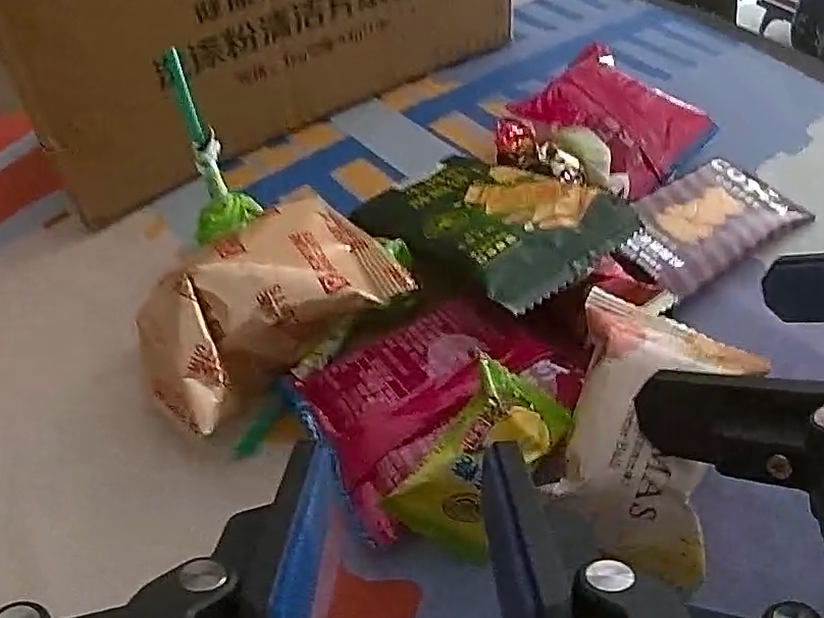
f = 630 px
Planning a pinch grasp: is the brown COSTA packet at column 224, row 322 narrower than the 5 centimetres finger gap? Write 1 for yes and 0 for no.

1

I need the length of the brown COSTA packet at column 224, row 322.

close to 7.6 centimetres

